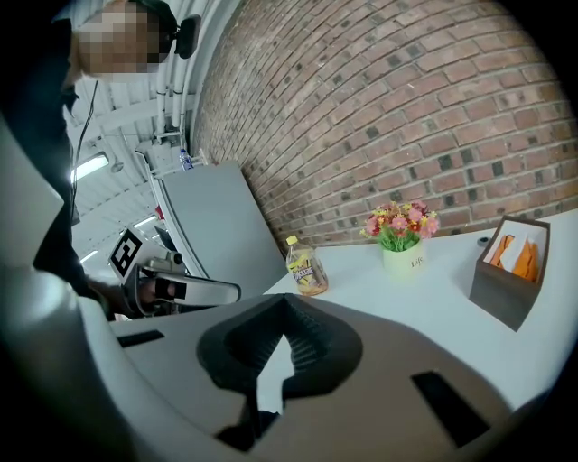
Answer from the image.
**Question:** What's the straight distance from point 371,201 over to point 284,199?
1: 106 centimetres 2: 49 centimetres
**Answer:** 2

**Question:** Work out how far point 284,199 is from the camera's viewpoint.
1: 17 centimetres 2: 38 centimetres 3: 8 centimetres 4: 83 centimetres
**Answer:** 4

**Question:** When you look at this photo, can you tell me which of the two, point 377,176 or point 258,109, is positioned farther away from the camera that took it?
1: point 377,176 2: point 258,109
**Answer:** 2

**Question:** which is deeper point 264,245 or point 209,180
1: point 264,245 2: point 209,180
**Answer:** 1

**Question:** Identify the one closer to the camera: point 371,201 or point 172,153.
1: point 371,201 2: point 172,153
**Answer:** 1

